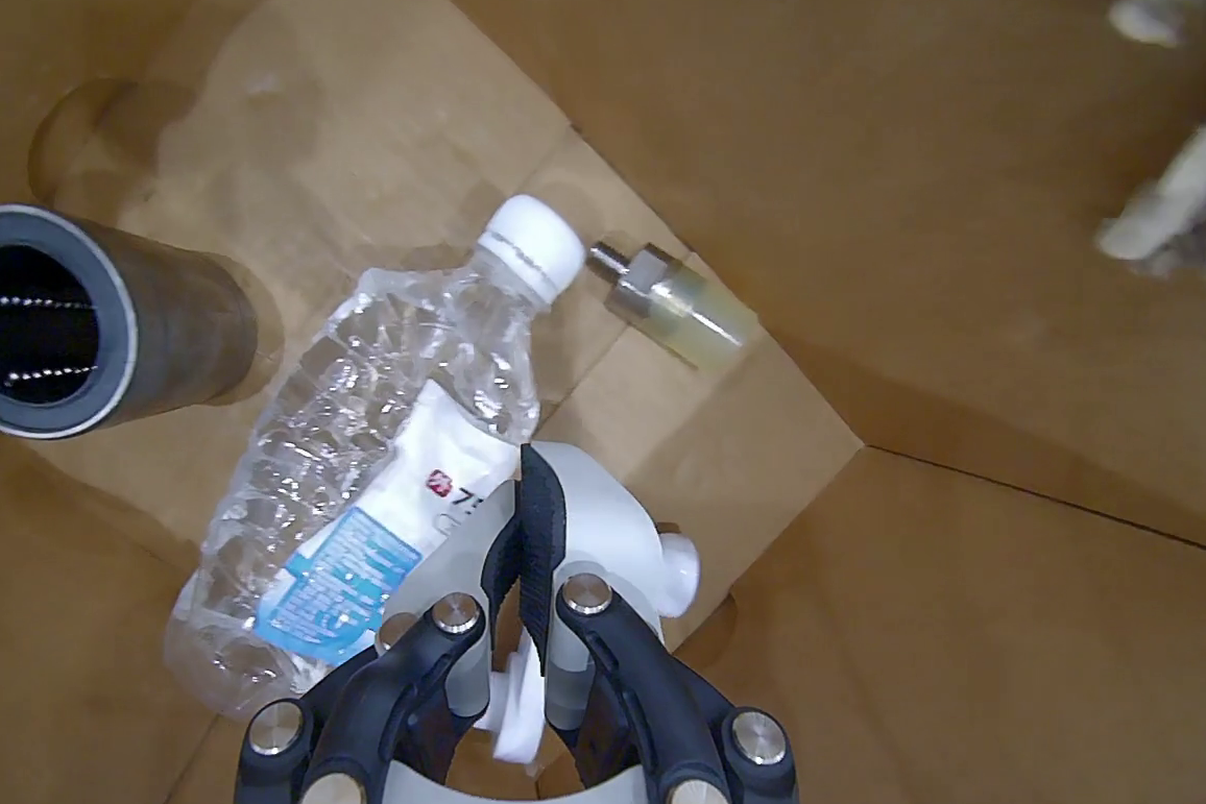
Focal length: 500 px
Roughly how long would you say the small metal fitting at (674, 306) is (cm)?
approximately 6.2 centimetres
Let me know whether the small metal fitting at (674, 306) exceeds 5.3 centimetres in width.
no
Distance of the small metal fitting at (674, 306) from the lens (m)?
approximately 0.165 metres
